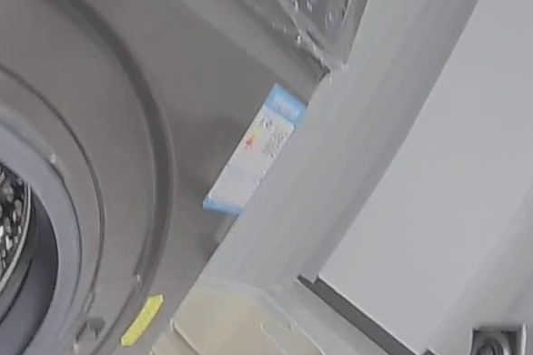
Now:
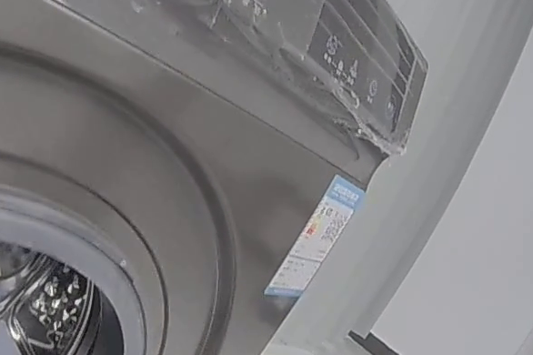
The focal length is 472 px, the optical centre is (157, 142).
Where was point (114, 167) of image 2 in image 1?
[44, 52]
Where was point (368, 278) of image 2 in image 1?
[317, 221]
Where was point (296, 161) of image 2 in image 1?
[233, 64]
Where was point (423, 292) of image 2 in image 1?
[370, 236]
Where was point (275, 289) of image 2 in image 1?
[213, 202]
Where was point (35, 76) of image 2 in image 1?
out of view
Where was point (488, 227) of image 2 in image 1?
[435, 174]
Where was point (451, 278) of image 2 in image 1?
[398, 224]
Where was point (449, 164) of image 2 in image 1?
[398, 112]
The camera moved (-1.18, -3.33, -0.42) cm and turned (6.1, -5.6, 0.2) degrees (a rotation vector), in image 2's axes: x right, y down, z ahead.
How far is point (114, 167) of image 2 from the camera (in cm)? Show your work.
In image 1: (44, 52)
Lens distortion: small
Corrected for the turn = (44, 52) rotated by (-6.1, 5.6, -0.2) degrees = (93, 105)
Disparity in y = 105 - 167 = -62 px
Pixels from centre = 105 - 142 = -37 px
Depth = (focal length * move down - pixels from centre * move ahead) / disparity = (472 * (-3.33) - (-37) * (-0.42)) / (-62) = (-1571.76 - 15.54) / (-62) = -1587.3 / (-62) = 25.6 cm
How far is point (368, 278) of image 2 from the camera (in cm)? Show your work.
In image 1: (317, 221)
Lens distortion: too large to triangulate
Depth by eye ≈ 193.7 cm
